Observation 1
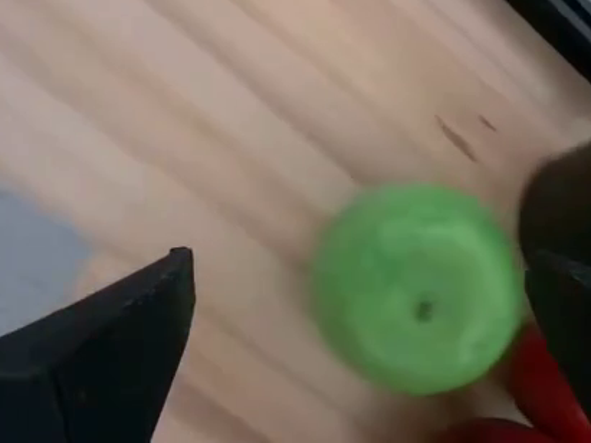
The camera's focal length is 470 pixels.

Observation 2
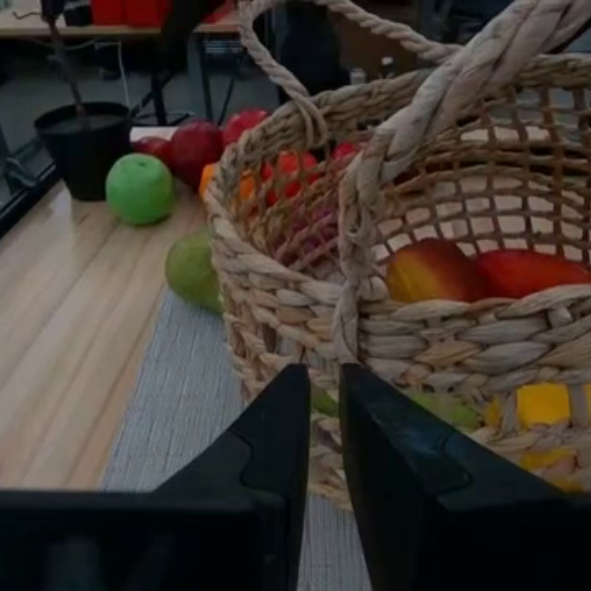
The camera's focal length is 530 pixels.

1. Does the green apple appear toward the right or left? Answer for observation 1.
right
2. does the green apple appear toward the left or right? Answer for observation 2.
left
